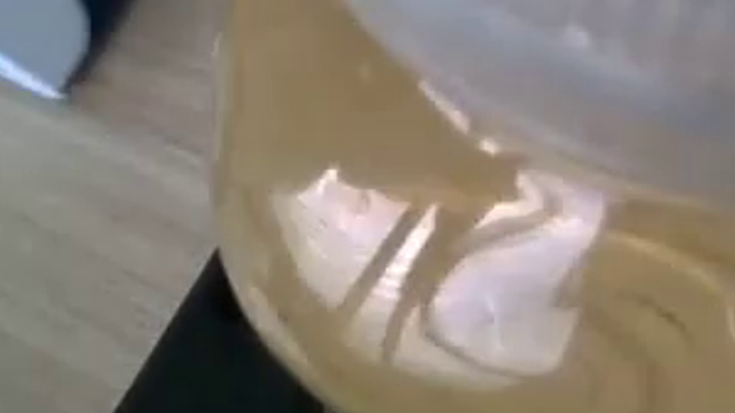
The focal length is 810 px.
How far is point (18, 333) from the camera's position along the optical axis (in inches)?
11.75

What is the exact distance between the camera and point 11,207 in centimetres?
31.6

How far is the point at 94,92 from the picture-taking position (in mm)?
324

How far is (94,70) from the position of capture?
32.8 cm

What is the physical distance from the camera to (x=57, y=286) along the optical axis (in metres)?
0.300

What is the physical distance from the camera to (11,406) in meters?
0.291

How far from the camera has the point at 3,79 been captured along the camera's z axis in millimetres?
336
